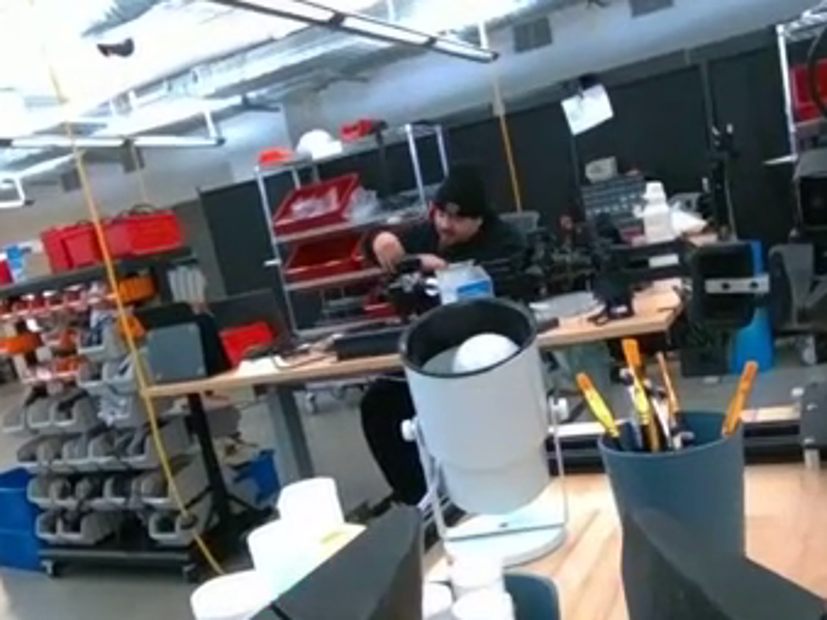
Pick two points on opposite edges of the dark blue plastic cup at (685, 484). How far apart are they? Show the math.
Physical size ≈ 7.5 cm
Edges: (611, 486), (743, 483)
Apparent size = √((743 - 611)² + (486 - 483)²) = 132 px
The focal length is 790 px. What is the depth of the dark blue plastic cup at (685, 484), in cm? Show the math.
Distance from the camera = focal length · physical size / apparent size = 790 · 7.5 / 132 = 44.9 cm
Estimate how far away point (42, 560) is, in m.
3.373
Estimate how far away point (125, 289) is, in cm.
281.0
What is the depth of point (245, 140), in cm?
541.3
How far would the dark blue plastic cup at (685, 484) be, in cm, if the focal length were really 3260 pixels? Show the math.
Distance from the camera = focal length · physical size / apparent size = 3260 · 7.5 / 132 = 185.2 cm
